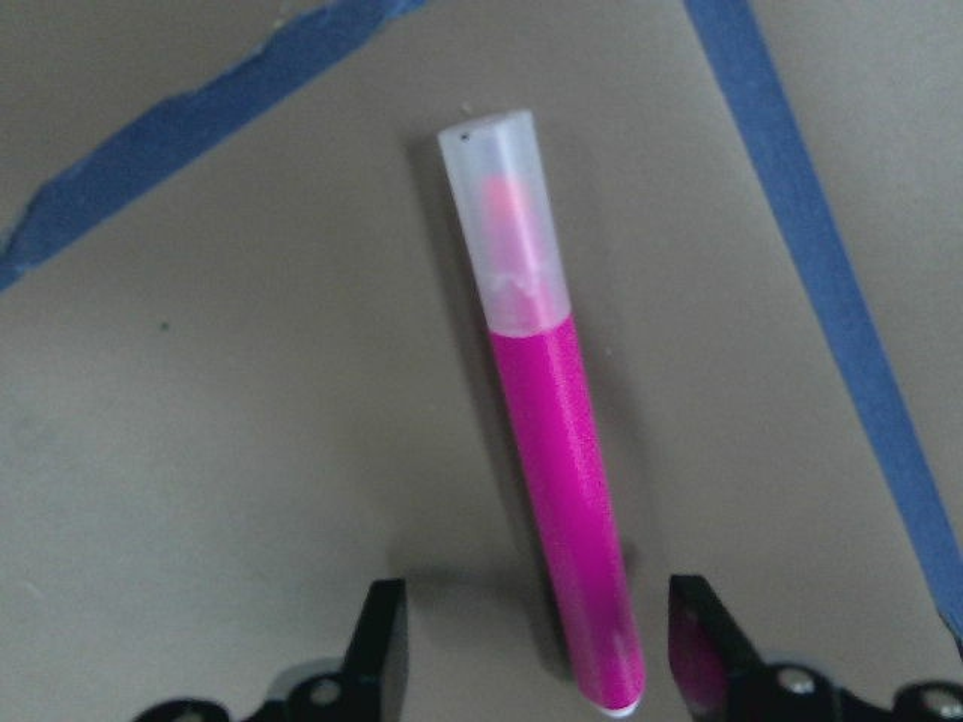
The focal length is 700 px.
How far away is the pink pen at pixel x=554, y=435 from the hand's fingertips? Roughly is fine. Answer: Looks like 5 centimetres.
